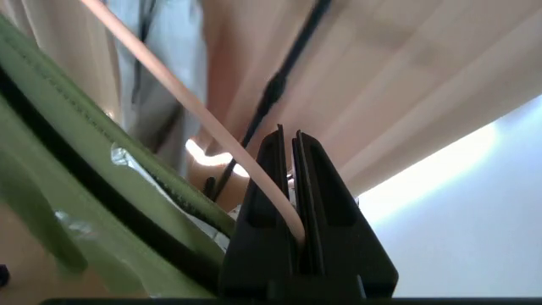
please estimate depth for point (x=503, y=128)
74.8 cm
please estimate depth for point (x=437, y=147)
89.7 cm
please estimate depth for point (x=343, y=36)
73.5 cm
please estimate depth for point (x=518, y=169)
72.2 cm
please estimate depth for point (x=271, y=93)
51.7 cm
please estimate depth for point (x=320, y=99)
90.8 cm
